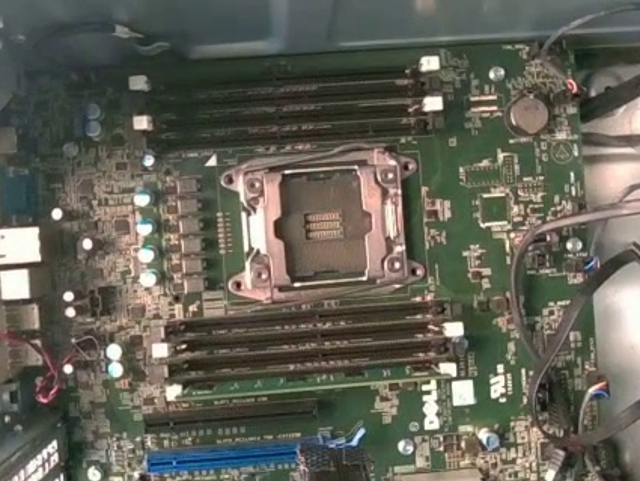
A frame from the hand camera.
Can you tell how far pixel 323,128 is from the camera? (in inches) approximately 12.3 inches
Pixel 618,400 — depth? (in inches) approximately 13.3 inches
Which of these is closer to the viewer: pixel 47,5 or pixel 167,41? pixel 47,5
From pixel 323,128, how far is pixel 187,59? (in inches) approximately 3.1 inches
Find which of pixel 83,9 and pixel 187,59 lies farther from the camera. pixel 187,59
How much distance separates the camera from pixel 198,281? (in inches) approximately 12.1 inches
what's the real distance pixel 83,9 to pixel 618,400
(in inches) approximately 13.3 inches
